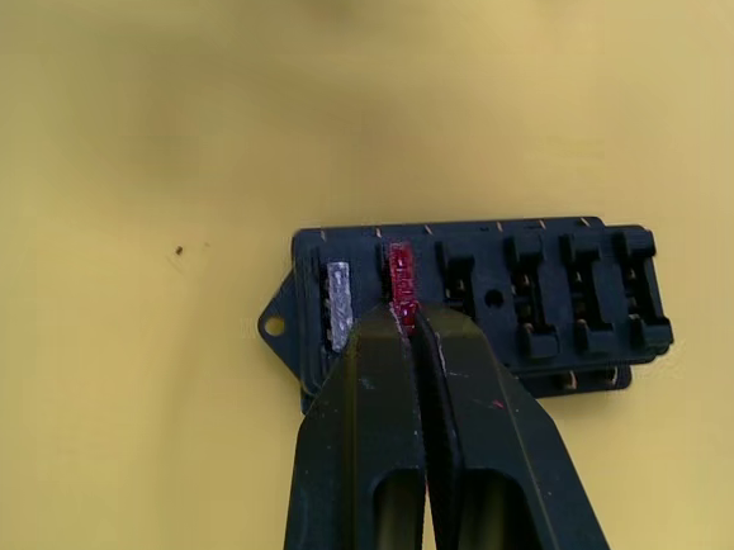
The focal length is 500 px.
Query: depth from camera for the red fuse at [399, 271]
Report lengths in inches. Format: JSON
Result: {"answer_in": 4.7}
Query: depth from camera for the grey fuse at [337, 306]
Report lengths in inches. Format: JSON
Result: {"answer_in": 4.7}
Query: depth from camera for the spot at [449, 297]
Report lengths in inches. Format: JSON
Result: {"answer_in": 5.0}
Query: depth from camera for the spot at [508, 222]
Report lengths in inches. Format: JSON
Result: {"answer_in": 5.7}
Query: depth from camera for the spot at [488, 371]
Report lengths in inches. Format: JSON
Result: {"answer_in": 2.8}
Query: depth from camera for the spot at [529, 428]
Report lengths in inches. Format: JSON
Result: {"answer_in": 2.5}
